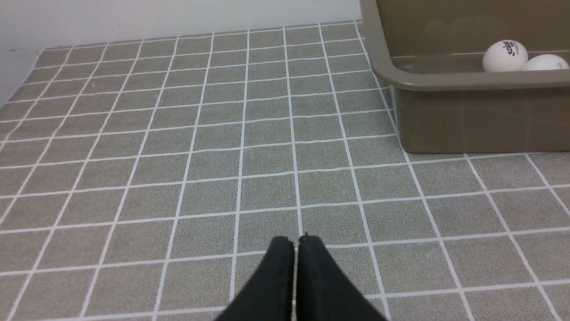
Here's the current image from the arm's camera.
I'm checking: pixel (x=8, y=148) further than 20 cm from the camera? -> yes
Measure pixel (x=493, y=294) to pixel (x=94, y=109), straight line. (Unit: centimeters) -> 39.6 cm
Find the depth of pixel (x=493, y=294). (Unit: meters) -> 0.243 m
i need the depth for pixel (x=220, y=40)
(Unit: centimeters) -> 53.2 cm
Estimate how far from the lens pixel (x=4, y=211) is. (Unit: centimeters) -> 31.9 cm
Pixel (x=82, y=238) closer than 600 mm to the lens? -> yes
